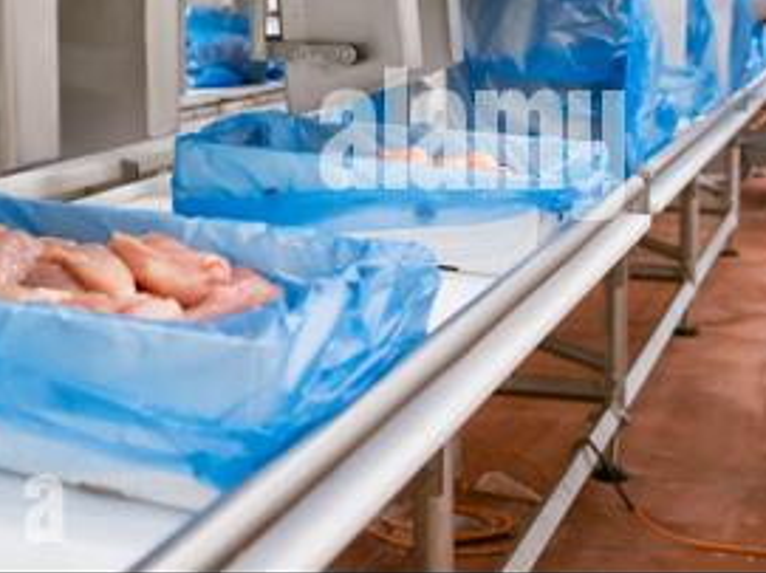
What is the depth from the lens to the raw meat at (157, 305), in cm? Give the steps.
Edge pixels: (128, 304), (184, 313)
Actual span across the view ≈ 5.2 cm
Apparent span = sqrt((184 - 128)^2 + (313 - 304)^2) = 57 px
Focal length ≈ 1330 px
Depth = focal length * actual span / apparent span = 1330 * 5.2 / 57 = 121.3 cm
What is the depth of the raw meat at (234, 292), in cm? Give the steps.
Edge pixels: (185, 317), (277, 286)
Actual span across the view ≈ 9.2 cm
Apparent span = sqrt((277 - 185)^2 + (317 - 286)^2) = 97 px
Depth = focal length * actual span / apparent span = 1330 * 9.2 / 97 = 126.1 cm
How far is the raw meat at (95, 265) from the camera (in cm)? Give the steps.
Edge pixels: (42, 259), (133, 275)
Actual span across the view ≈ 8.9 cm
Apparent span = sqrt((133 - 42)^2 + (275 - 259)^2) = 92 px
Depth = focal length * actual span / apparent span = 1330 * 8.9 / 92 = 128.7 cm
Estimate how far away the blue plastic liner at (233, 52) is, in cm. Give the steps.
Edge pixels: (185, 67), (281, 67)
Actual span across the view ≈ 23.3 cm
Apparent span = 281 - 185 = 96 px
Depth = focal length * actual span / apparent span = 1330 * 23.3 / 96 = 322.8 cm
